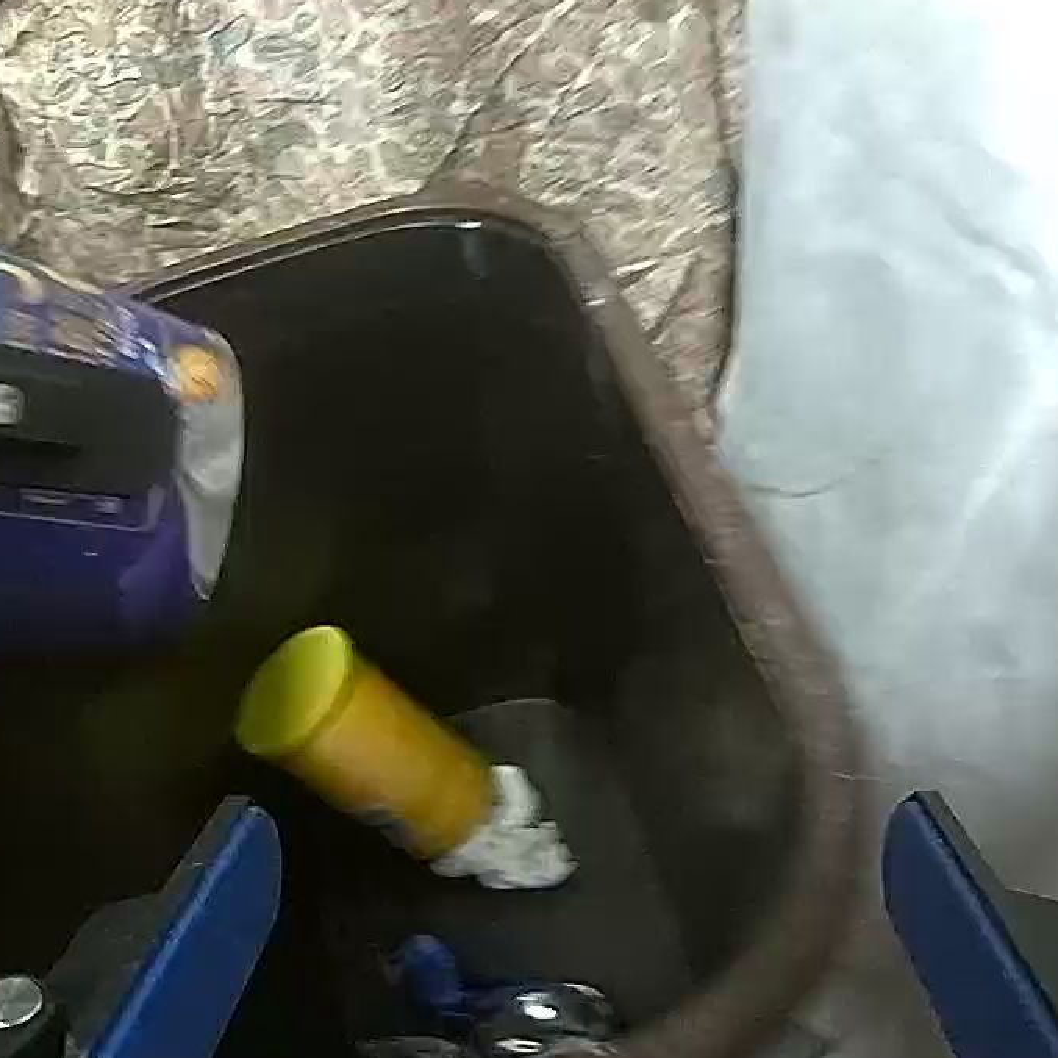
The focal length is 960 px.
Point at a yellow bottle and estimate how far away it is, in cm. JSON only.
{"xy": [371, 741], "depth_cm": 41.6}
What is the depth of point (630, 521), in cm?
28.7
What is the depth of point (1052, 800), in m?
0.251
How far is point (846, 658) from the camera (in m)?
0.359
